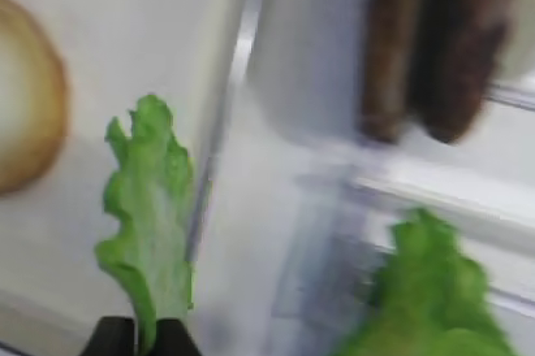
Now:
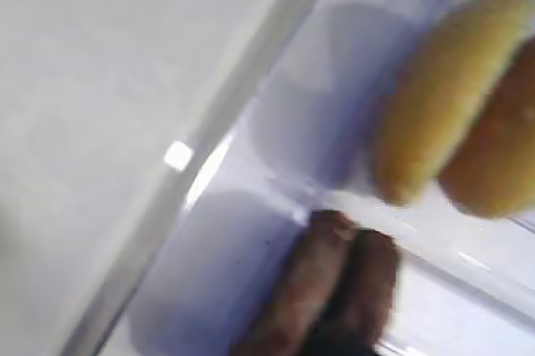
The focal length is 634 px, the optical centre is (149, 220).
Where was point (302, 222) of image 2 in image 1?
out of view
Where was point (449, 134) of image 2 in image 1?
out of view
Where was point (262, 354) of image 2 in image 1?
[397, 5]
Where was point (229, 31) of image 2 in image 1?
out of view
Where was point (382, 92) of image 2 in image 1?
out of view
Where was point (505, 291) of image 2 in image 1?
out of view
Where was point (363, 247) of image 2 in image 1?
out of view
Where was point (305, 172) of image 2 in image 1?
out of view
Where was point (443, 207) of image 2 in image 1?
out of view
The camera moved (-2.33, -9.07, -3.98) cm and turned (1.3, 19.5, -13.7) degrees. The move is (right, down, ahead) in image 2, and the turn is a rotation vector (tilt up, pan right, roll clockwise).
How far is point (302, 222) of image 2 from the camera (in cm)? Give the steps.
Same point in image 1: out of view, so can't triangulate
Estimated depth ≈ 31.3 cm
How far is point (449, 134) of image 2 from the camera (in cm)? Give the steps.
Same point in image 1: out of view, so can't triangulate
Estimated depth ≈ 23.4 cm
